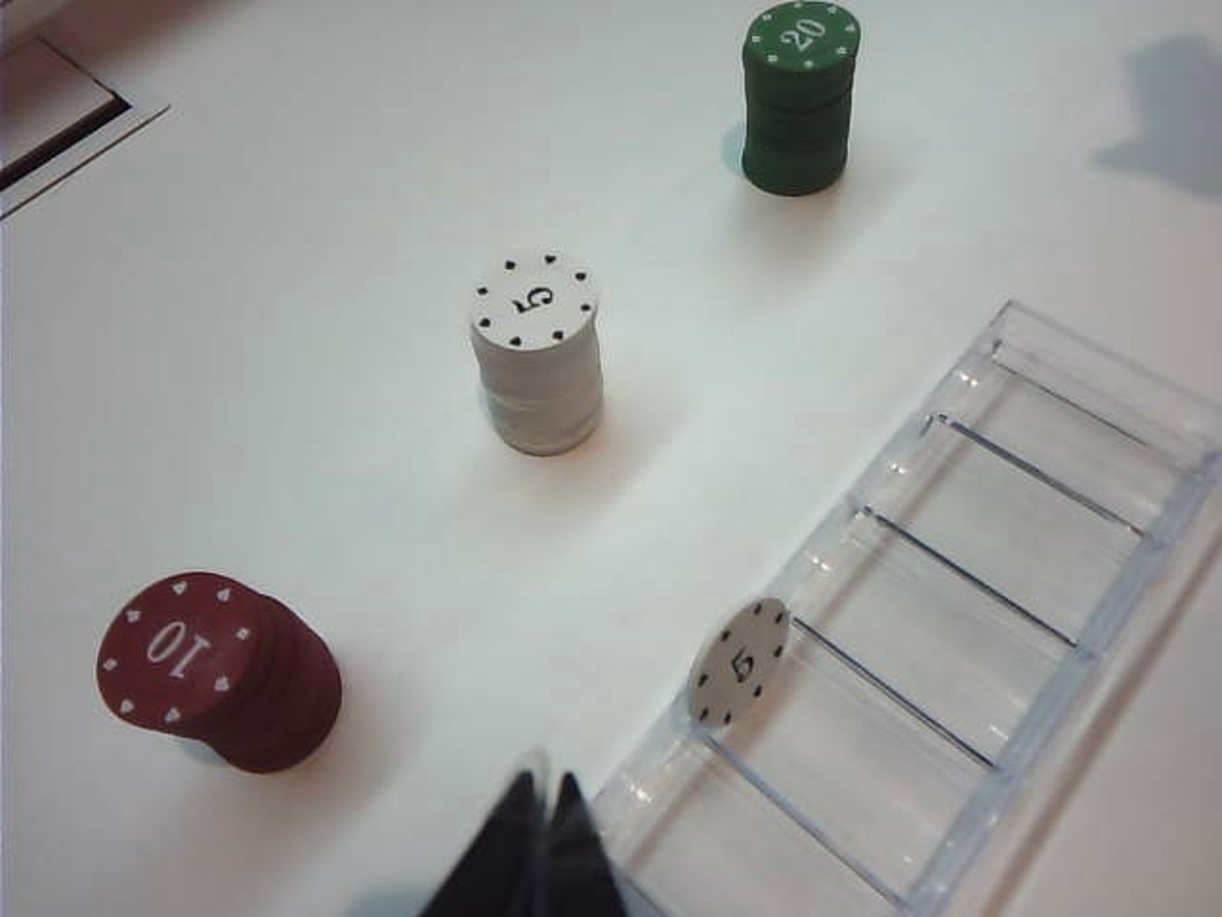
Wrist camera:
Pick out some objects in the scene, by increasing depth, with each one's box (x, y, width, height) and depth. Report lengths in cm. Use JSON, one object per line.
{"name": "red poker chip stack", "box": [97, 571, 245, 203], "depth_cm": 20.3}
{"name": "white poker chip", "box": [687, 598, 103, 130], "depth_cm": 22.3}
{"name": "clear plastic tray", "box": [596, 304, 626, 613], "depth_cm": 24.7}
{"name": "white poker chip stack", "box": [470, 252, 133, 203], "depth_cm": 25.0}
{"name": "white poker chip", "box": [472, 250, 126, 103], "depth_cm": 25.3}
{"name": "green poker chip stack", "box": [743, 0, 118, 197], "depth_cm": 29.1}

